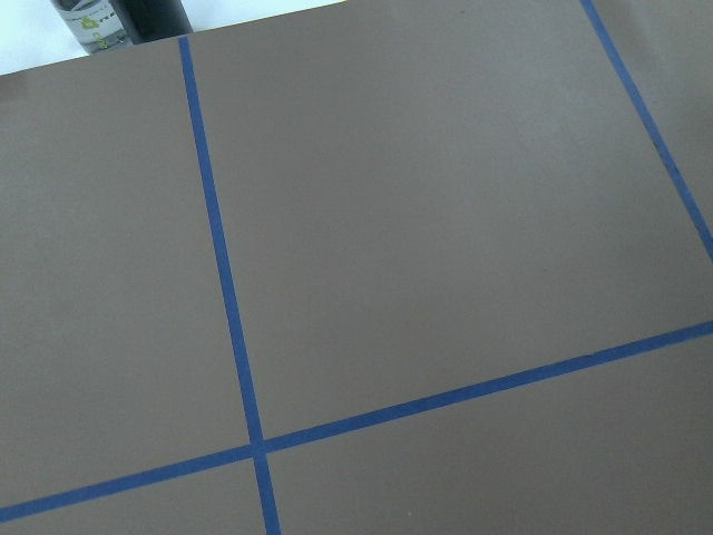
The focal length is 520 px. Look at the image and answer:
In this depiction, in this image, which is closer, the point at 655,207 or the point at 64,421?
the point at 64,421

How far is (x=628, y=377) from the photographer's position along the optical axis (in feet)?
1.33

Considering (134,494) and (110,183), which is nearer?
(134,494)

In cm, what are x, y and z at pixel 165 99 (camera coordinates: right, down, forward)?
(-17.9, -16.0, 48.5)

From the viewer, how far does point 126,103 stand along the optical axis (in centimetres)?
48.4

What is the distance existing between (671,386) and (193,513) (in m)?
0.37

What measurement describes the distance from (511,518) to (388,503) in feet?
0.29

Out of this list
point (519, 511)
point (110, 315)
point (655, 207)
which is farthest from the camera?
point (655, 207)

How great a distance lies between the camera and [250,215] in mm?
448

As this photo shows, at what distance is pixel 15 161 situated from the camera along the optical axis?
1.528ft

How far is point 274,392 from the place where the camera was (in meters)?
0.40

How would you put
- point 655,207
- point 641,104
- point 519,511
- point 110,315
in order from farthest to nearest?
point 641,104
point 655,207
point 110,315
point 519,511

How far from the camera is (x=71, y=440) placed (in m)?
0.39

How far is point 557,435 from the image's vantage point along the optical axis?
39.1 cm

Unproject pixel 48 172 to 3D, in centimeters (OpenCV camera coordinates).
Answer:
(-27.6, -8.8, 46.2)

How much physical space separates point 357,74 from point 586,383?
34.0 centimetres

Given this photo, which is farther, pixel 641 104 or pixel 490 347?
pixel 641 104

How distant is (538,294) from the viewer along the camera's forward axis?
425mm

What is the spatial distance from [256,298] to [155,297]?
3.29 inches

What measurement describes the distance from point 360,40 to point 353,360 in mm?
310

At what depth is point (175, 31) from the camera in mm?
575

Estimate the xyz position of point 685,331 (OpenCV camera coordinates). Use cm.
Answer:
(26.4, 4.9, 41.5)

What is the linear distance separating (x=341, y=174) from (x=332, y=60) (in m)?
0.12
